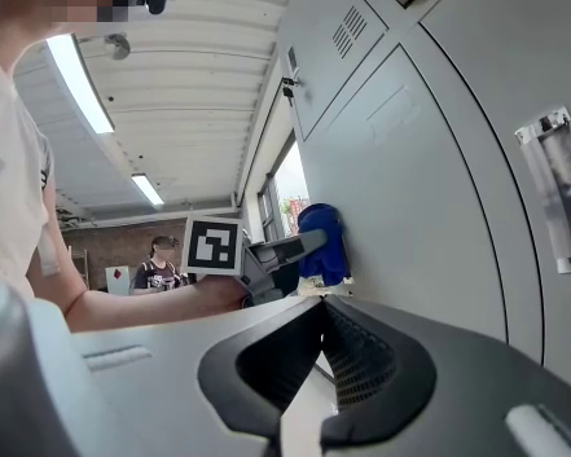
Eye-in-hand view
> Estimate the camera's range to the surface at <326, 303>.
101 millimetres
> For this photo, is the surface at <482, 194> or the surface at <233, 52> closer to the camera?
The surface at <482, 194>
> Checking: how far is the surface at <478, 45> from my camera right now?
64 millimetres
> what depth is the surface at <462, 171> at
114 millimetres
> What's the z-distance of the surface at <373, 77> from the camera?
177 millimetres
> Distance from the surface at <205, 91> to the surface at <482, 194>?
2322 millimetres
